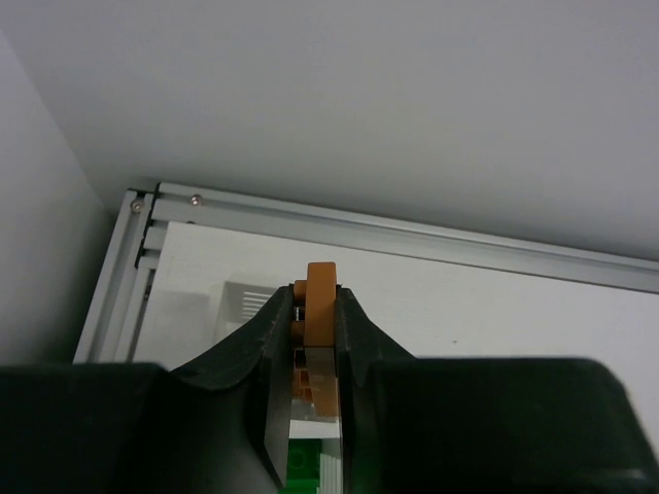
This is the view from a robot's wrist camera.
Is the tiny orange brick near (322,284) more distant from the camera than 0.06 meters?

yes

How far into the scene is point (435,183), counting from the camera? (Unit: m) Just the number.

0.364

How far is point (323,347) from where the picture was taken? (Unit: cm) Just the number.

11.9

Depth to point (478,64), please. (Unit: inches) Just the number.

9.7

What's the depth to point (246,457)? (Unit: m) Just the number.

0.063

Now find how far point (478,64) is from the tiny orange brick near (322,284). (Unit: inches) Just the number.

7.5

